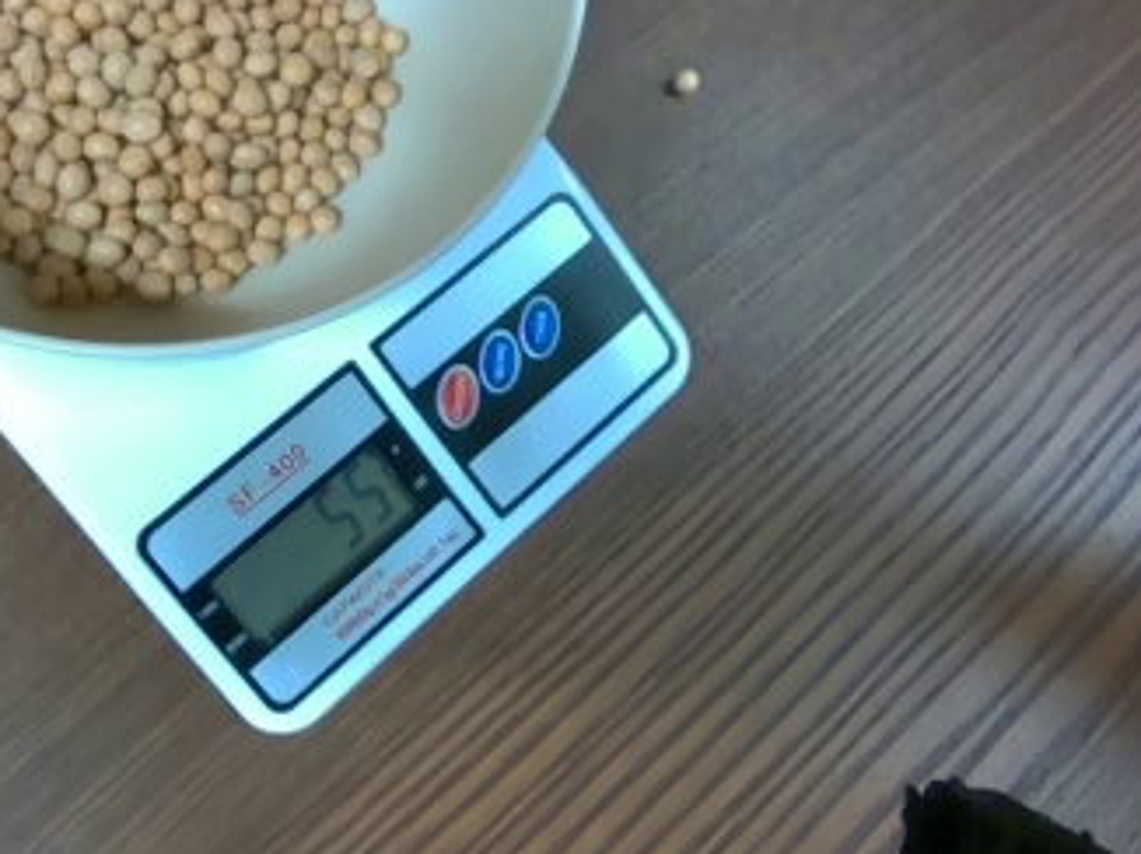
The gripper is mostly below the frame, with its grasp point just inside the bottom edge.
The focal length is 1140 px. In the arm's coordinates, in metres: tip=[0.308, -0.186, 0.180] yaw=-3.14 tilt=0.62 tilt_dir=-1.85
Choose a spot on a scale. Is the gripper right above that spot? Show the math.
Scale: pixel (302, 481)
Spot straight below the gripper: (256, 679)
Gap right in the image ≈ 0.009 m
Gap up in the image ≈ 0.047 m
Image right, in the arm's axes = (cos(yaw), sin(yaw)) = (cos(-3.14), sin(-3.14)) = (-1.000, -0.002)
Image up, in the arm's axes = (-sin(yaw), cos(yaw)) = (0.002, -1.000)
Move = gap right · image right + gap up · image up = 0.009 · (-1.000, -0.002) + 0.047 · (0.002, -1.000) = (-0.009, -0.047) m
New position = tip + move = (0.308, -0.186) + (-0.009, -0.047) = (0.299, -0.233) m
Length of the move = √((-0.009)² + (-0.047)²) = 0.048 m
Lined up (within 0.02 m)? 0.048 ≥ 0.02, so no
